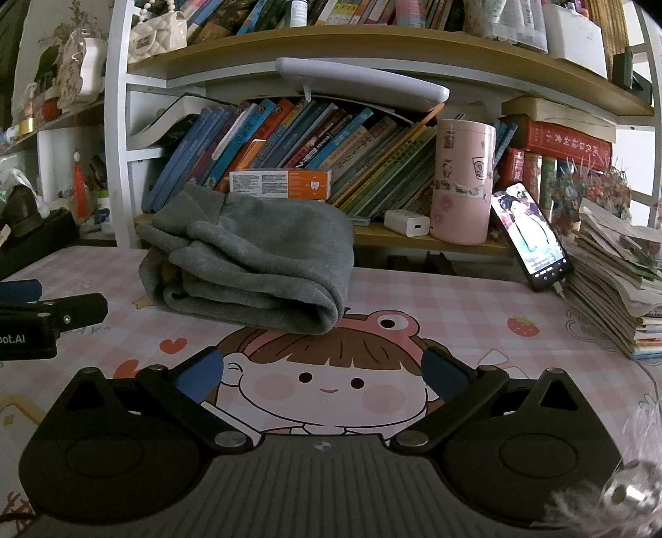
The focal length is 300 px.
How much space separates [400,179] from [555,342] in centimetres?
31.1

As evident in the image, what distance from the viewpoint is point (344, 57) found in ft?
1.332

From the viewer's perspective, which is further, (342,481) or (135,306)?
(135,306)

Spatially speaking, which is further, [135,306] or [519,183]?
[519,183]

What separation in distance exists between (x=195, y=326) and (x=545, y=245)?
0.445 meters

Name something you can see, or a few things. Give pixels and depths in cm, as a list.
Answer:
- lit phone (530, 236): 35.6 cm
- pink canister (461, 182): 34.6 cm
- white charger (408, 224): 39.2 cm

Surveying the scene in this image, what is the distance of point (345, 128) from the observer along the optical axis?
0.417 meters

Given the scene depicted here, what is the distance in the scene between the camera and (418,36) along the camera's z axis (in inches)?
11.48

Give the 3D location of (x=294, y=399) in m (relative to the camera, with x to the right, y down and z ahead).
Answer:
(-0.017, 0.082, 0.192)

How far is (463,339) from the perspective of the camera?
0.827 feet

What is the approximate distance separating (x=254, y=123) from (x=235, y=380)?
15.63 inches

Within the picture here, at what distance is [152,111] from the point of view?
505 millimetres

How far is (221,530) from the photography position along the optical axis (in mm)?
32

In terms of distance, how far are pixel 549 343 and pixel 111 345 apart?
0.412 meters

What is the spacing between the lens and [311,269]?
0.242 meters

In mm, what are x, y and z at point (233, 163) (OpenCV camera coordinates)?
(-144, -185, 476)

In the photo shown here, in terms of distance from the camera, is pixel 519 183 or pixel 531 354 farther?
pixel 519 183

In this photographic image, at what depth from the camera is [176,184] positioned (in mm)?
505
